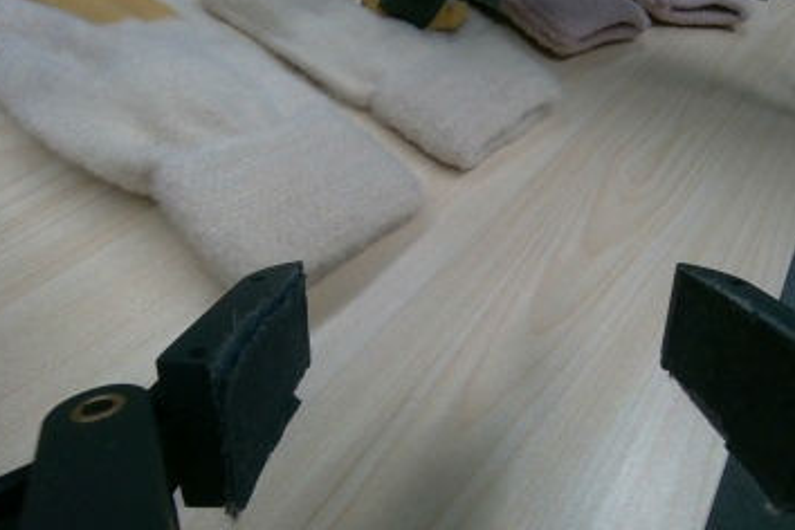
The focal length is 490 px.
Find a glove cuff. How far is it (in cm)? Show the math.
Pixel: (288, 198)
Opposite edges: (183, 236), (401, 166)
Apparent size = sqrt((401 - 183)**2 + (236 - 166)**2) = 229 px
Actual size ~ 7.7 cm
Distance = focal length * actual size / apparent size = 490 * 7.7 / 229 = 16.5 cm
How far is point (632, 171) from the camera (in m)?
0.214
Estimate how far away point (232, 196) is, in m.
0.155
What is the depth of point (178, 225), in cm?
15.2
